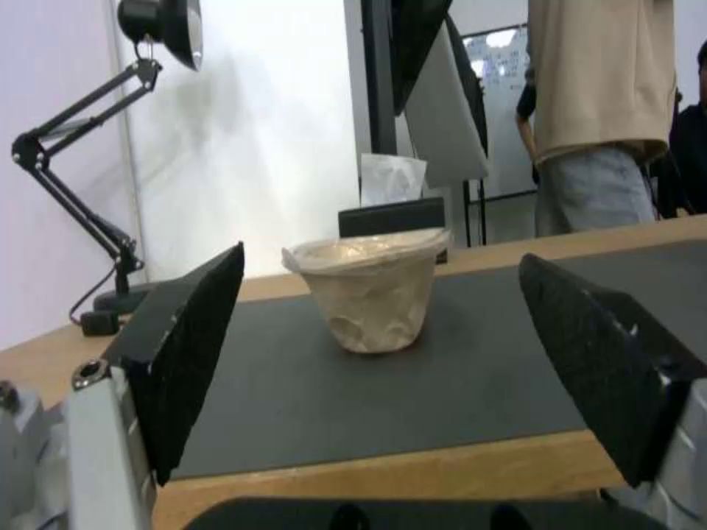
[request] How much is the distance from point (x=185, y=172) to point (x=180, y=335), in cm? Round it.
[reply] 88 cm
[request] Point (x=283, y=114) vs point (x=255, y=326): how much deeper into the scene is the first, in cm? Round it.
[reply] 40 cm
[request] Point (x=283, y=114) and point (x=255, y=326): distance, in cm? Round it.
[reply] 52 cm
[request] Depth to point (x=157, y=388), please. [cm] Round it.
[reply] 8 cm
